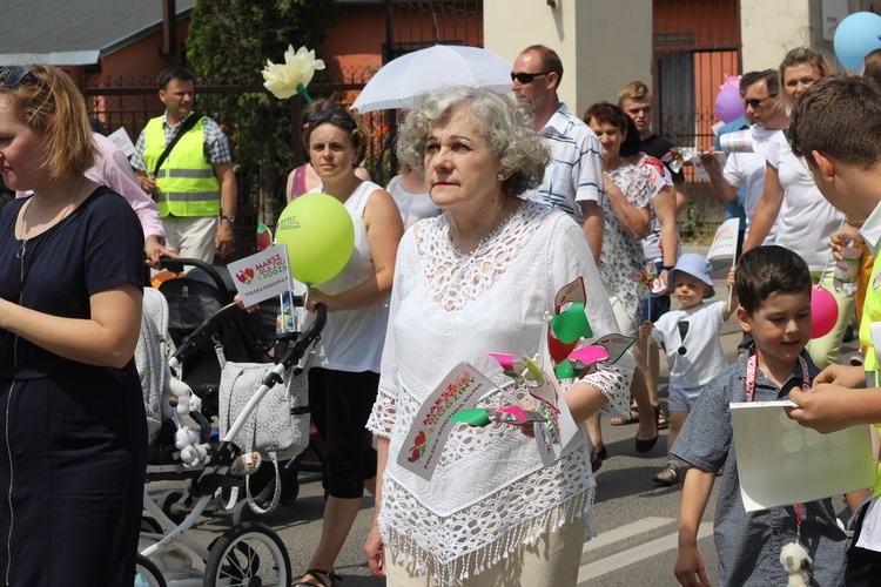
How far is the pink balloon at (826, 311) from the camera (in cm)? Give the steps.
Edges: (817, 284), (817, 339)
Actual size ≈ 23.9 cm
Size in pixels = 339 - 284 = 55 px
Focal length ≈ 1360 px
Distance = focal length · actual size / size in pixels = 1360 · 23.9 / 55 = 591.0 cm
